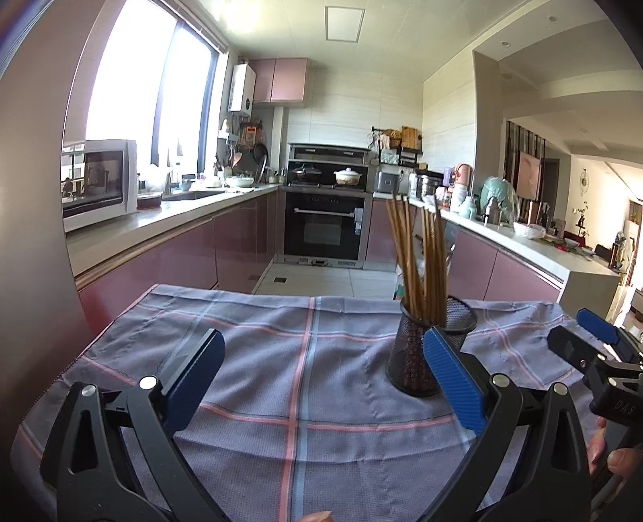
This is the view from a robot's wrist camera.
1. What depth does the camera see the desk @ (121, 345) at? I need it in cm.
22.8 centimetres
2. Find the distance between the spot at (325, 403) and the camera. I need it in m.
0.221 metres
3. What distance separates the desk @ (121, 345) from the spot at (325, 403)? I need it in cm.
27.0 centimetres
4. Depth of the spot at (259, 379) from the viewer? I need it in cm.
24.0 centimetres
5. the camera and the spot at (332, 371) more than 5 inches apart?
yes
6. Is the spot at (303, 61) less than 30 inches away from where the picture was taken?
no
